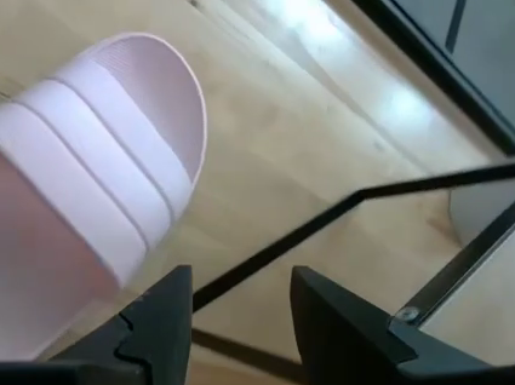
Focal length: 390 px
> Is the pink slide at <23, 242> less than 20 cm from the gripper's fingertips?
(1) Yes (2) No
1
